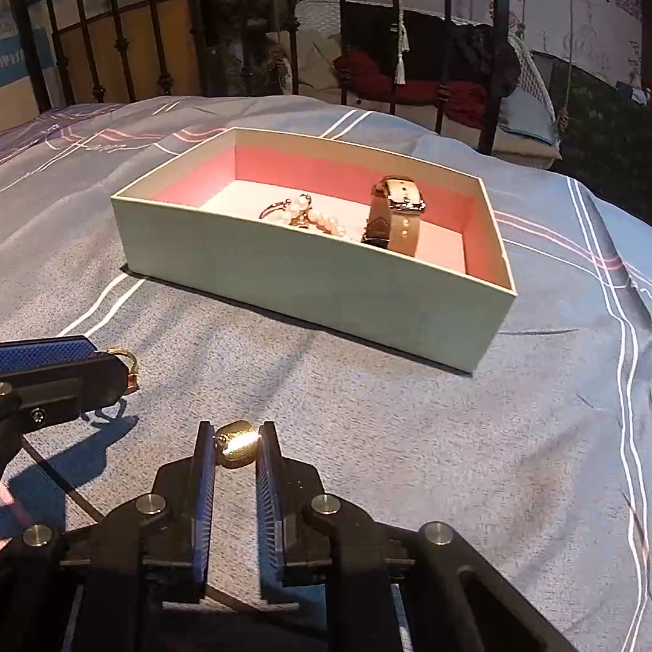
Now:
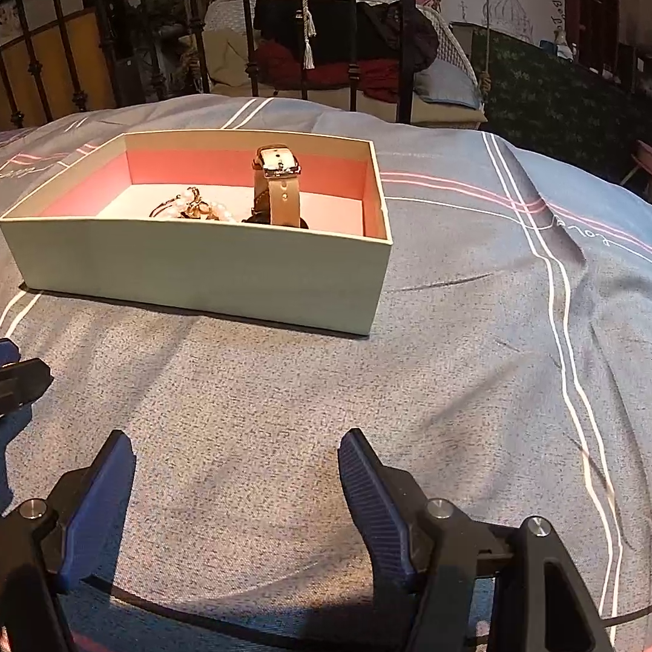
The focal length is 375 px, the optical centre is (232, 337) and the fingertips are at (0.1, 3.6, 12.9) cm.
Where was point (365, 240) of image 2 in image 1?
[487, 284]
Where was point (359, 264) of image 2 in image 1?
[480, 308]
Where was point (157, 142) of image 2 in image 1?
[266, 142]
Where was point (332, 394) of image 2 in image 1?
[443, 427]
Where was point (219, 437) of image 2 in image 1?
[339, 457]
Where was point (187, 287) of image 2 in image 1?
[308, 300]
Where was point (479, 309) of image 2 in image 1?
[565, 363]
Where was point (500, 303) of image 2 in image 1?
[582, 360]
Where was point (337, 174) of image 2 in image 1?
[444, 205]
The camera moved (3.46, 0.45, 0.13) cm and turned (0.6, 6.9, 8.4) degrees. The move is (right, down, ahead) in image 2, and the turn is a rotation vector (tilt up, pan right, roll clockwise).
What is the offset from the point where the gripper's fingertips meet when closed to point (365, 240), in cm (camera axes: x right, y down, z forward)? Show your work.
In image 1: (487, 284)
Lens distortion: too large to triangulate
Depth by eye ≈ 12.9 cm
Right of the camera ≈ 4.9 cm
Down from the camera ≈ -3.6 cm
From the fingertips = (right, down, depth) − fingertips = (4.9, -3.6, 12.9) − (0.1, 3.6, 12.9) = (4.8, -7.2, 0.0) cm
Between the fingers? no
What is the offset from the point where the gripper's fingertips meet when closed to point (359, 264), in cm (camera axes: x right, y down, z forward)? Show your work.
In image 1: (480, 308)
Lens distortion: too large to triangulate
Depth by eye ≈ 13.6 cm
Right of the camera ≈ 4.9 cm
Down from the camera ≈ -2.8 cm
From the fingertips = (right, down, depth) − fingertips = (4.9, -2.8, 13.6) − (0.1, 3.6, 12.9) = (4.8, -6.4, 0.7) cm
Between the fingers? no
